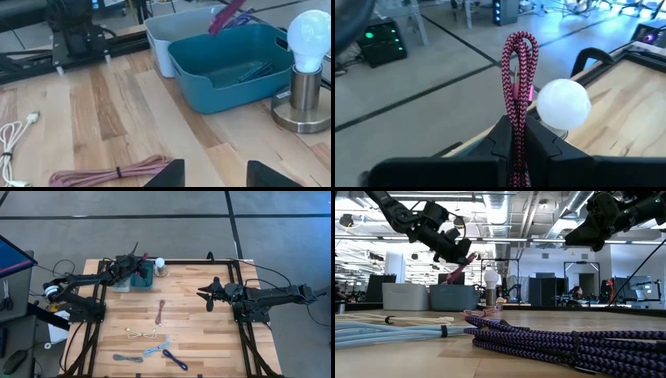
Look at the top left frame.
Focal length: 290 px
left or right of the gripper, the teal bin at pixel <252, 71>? right
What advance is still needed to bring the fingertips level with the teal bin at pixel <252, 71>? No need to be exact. about 41 cm
